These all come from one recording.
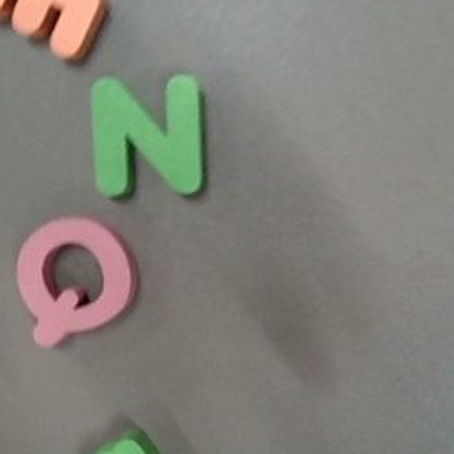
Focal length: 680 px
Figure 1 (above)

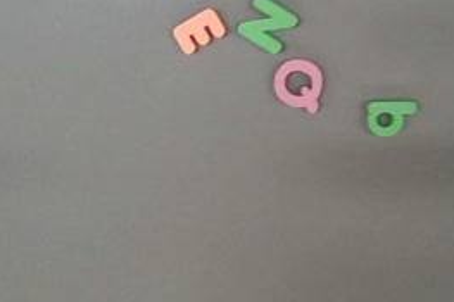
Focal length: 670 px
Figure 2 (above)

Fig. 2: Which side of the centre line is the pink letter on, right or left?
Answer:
right
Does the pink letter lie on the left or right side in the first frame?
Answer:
left
